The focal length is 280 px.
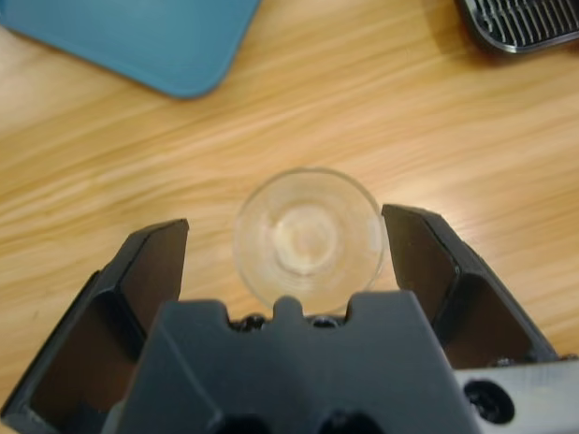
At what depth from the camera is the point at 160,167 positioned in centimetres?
22.0

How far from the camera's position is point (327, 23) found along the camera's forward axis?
0.713 feet

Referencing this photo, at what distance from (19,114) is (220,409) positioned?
0.307m

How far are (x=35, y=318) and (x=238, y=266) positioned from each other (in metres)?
0.175

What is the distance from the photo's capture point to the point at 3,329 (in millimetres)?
221

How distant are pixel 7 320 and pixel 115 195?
0.469ft

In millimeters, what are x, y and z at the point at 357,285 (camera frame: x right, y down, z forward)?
(51, 52, 205)

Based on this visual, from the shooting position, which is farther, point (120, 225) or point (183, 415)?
point (120, 225)

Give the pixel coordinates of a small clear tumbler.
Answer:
[306,239]

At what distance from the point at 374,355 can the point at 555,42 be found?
0.831 ft

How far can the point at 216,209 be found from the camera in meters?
0.215

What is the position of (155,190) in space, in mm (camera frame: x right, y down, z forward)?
(-104, -21, 219)

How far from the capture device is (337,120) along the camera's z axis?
0.699ft

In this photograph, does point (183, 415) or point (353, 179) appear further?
point (353, 179)

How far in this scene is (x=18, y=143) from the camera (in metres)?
0.229

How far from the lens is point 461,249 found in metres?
0.080

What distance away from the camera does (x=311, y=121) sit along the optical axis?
0.703 ft
